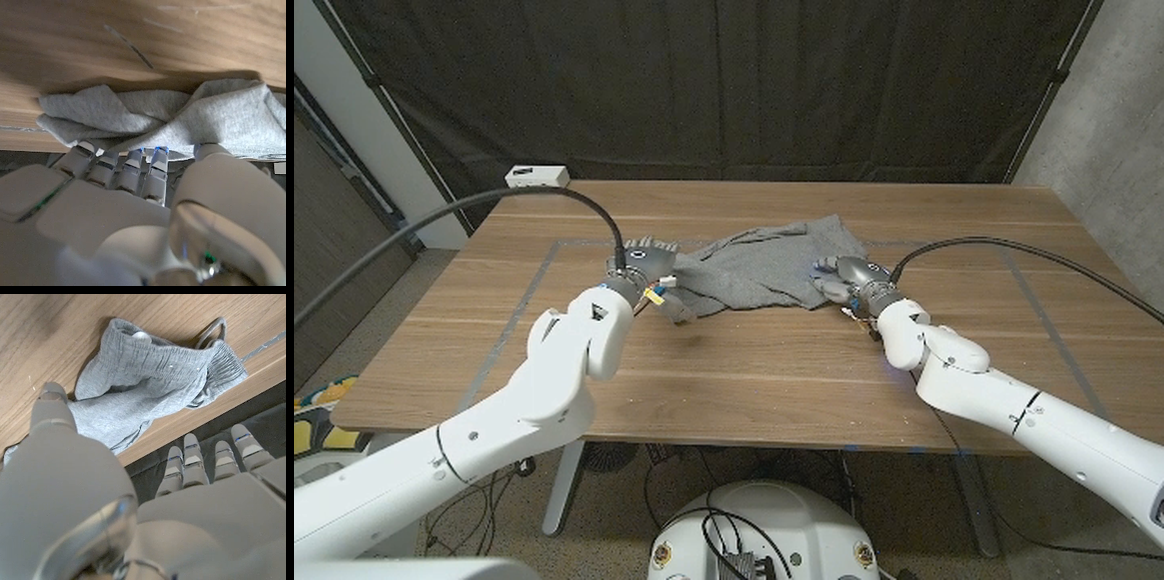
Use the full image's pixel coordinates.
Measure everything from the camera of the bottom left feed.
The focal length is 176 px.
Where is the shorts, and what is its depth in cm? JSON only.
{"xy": [151, 377], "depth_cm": 21.7}
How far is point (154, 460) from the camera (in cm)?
65.5
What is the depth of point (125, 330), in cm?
17.7
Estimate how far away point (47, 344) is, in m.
0.178
